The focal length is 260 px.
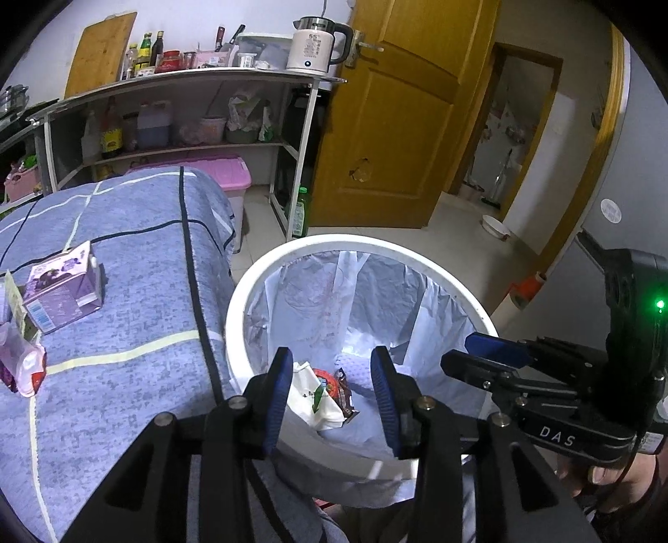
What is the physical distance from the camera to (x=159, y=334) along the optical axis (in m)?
0.144

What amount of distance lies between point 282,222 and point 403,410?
3.787ft

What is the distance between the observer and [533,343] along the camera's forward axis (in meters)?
0.147

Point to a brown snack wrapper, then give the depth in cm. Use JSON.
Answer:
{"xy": [345, 393], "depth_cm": 29.7}

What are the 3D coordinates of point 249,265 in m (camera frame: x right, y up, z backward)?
(-0.325, 0.086, -0.990)

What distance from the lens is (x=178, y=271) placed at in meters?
0.187

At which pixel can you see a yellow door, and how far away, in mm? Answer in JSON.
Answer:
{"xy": [397, 117], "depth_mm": 974}

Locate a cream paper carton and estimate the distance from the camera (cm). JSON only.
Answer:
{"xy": [311, 399], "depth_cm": 25.8}

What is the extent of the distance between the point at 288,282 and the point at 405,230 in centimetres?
137.0

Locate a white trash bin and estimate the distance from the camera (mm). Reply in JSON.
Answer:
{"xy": [251, 293], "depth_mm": 196}

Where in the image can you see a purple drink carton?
(63, 288)

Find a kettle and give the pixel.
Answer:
(313, 50)

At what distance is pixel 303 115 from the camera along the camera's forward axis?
3.191 feet

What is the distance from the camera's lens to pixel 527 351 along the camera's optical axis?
5.66 inches

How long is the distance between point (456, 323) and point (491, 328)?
0.046 meters

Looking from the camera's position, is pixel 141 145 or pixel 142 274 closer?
pixel 142 274

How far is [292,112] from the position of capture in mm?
987

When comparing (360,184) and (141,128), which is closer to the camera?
(141,128)

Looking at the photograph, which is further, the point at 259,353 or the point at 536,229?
the point at 536,229

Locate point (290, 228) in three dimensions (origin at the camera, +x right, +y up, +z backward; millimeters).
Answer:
(-172, 252, -1079)

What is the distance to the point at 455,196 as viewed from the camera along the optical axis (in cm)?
253.1

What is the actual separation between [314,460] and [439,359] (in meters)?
0.201

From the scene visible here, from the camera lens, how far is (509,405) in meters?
0.096
